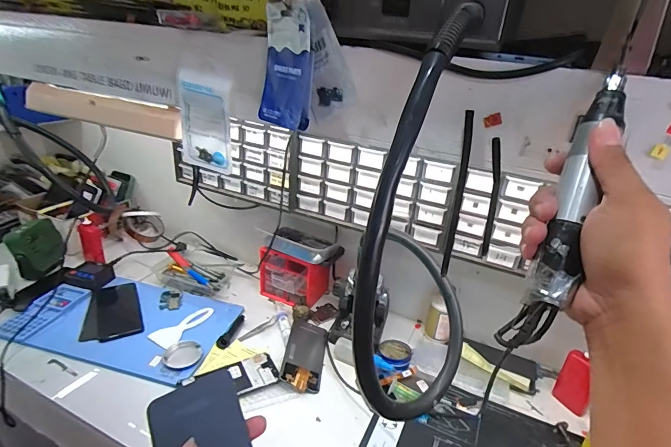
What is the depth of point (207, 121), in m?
0.508
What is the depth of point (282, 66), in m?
0.403
